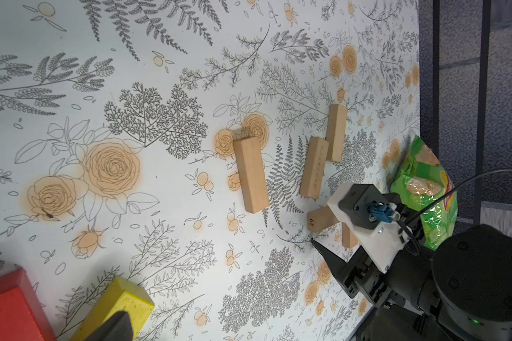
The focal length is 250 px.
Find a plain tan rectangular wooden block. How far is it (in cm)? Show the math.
Location: (248, 152)
Opposite edges: (245, 138), (258, 211)
Apparent size = sqrt((258 - 245)**2 + (211 - 138)**2) = 74 px
Actual size ~ 7.5 cm
Distance = focal length * actual size / apparent size = 250 * 7.5 / 74 = 25.3 cm
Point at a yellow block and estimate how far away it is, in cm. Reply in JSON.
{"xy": [125, 296], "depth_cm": 17.8}
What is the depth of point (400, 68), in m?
0.482
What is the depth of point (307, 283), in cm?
35.6
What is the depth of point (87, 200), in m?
0.184
